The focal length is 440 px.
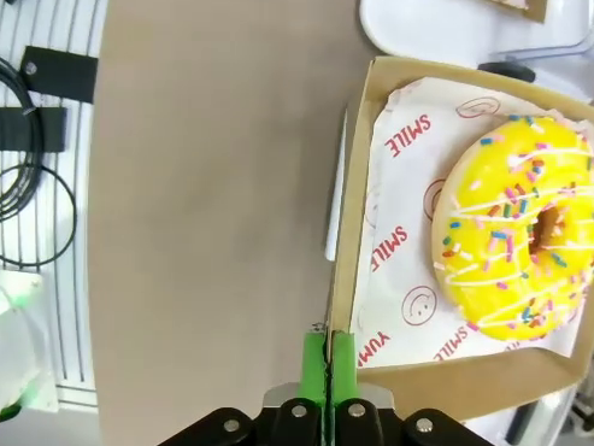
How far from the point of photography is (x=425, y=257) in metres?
0.189

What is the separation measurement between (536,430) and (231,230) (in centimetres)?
34.5

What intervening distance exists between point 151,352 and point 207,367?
6.5 cm

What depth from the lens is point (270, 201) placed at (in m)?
0.430

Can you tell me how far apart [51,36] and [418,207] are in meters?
0.543

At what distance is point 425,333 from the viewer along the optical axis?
0.200 meters

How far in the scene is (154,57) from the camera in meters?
0.384

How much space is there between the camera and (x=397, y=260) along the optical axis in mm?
185

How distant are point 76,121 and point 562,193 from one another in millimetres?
544

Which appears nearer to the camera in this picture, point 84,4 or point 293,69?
point 293,69

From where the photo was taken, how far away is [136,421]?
46.1 cm

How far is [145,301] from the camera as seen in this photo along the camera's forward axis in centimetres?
43.2

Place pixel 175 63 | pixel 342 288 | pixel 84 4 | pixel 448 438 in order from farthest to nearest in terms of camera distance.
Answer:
pixel 84 4, pixel 175 63, pixel 342 288, pixel 448 438

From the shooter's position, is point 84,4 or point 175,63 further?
point 84,4

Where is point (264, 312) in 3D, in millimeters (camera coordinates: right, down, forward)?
(-34, 94, 454)

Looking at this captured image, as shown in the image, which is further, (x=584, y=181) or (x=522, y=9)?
(x=522, y=9)

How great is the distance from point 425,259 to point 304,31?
29.5cm

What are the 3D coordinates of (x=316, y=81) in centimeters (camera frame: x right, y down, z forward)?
(1.8, -13.8, 41.0)

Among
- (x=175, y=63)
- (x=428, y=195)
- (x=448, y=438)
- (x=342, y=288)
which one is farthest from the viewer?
(x=175, y=63)

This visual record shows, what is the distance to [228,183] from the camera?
0.420 m

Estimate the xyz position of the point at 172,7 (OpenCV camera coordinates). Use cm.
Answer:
(-12.0, -20.7, 37.6)

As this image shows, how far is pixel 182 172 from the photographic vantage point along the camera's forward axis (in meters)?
0.411

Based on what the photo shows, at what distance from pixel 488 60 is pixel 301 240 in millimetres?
272
